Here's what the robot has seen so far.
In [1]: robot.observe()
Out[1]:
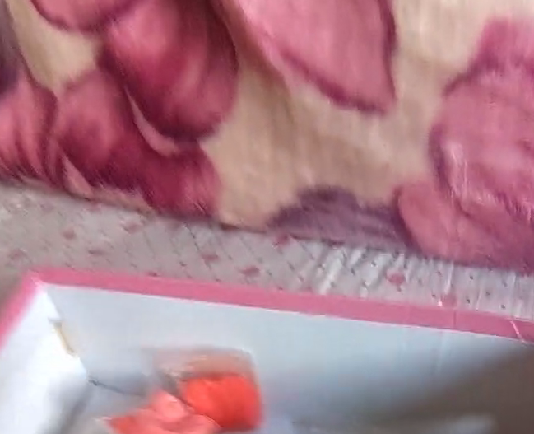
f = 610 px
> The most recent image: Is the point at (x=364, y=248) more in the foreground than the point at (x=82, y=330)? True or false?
False
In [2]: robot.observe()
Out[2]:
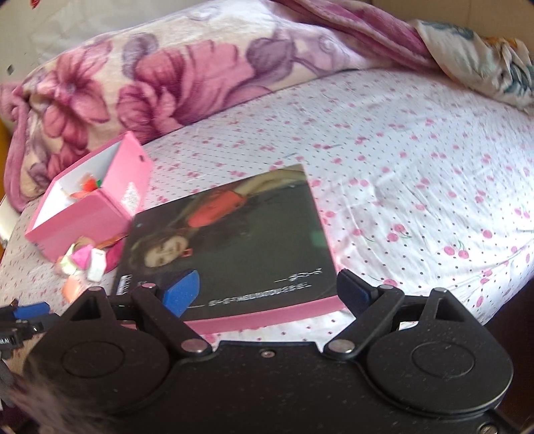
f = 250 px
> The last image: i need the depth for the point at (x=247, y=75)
21.7 inches
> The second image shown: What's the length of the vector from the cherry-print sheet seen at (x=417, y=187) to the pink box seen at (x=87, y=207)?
20.1 inches
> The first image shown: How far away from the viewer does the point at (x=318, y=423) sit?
13.2 inches
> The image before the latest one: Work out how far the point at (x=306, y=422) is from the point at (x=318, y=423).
0.3 inches
